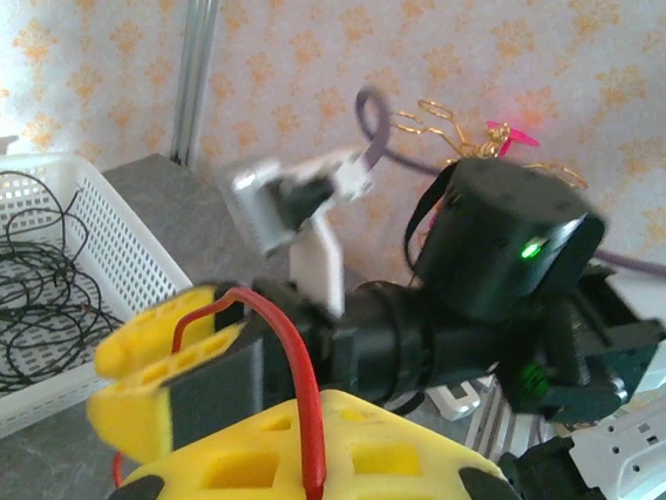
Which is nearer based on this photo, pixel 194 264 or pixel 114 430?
pixel 114 430

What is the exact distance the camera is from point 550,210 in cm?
19.4

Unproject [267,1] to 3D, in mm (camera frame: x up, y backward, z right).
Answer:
(393, -720, -103)

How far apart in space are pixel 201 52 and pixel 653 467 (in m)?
0.83

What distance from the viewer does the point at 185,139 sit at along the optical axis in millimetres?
890

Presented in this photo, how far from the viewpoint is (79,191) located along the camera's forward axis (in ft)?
1.99

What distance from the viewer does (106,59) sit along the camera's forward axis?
0.68 meters

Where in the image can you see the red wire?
(313,434)

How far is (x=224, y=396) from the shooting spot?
0.544 feet

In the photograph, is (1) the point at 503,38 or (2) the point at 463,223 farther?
(1) the point at 503,38

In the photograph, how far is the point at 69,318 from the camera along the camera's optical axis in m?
0.52

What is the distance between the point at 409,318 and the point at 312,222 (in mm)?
69

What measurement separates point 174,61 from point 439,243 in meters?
0.74

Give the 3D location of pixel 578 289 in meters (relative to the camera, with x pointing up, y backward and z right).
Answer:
(-0.022, -0.259, 0.136)

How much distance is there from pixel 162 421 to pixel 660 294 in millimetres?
272

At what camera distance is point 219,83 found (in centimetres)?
82.6

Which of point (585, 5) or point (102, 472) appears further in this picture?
point (585, 5)

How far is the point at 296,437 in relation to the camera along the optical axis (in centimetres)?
7.3
